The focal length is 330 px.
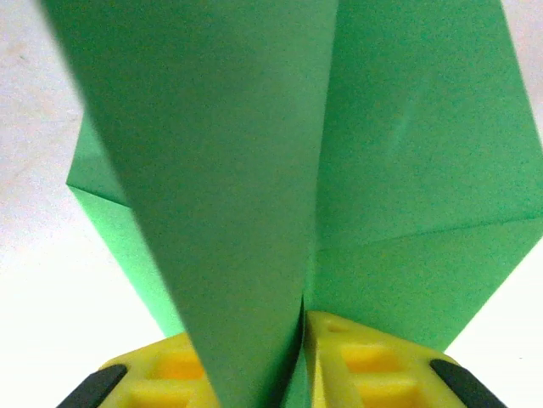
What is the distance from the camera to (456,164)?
0.081 meters

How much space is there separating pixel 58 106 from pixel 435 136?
0.286 ft

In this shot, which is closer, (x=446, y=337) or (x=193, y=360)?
(x=193, y=360)

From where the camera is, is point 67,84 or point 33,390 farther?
point 33,390

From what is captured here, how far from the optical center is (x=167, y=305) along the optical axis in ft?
0.290

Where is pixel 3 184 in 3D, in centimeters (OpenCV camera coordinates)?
(-6.3, -0.4, 7.8)

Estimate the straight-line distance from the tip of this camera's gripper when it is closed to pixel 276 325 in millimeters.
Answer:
26

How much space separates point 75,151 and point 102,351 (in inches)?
2.18

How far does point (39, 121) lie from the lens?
0.074 meters

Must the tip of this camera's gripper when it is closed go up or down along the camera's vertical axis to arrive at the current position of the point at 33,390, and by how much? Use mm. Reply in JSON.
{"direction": "down", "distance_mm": 18}

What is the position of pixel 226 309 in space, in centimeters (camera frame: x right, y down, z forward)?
(-0.7, 1.6, 5.1)

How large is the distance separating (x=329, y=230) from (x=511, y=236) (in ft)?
0.162

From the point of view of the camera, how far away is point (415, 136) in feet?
0.258

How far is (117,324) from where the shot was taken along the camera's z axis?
3.54 inches

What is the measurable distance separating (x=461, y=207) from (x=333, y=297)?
1.58 inches

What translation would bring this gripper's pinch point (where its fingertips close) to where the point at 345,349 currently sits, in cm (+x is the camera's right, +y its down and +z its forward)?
(1.4, -0.4, -2.4)

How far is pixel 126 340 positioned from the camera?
9.1 centimetres

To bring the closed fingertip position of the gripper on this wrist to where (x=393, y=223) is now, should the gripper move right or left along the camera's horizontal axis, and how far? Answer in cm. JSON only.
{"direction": "right", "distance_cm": 2.9}

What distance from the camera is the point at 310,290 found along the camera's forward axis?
8.7cm

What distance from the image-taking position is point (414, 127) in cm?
7.8

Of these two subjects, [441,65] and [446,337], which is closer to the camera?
[441,65]

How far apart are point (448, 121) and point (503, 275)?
0.048 meters

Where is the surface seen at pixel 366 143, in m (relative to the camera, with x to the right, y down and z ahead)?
(0.022, -0.014, 0.078)

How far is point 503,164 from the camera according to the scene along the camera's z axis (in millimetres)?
82

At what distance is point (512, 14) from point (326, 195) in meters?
0.058
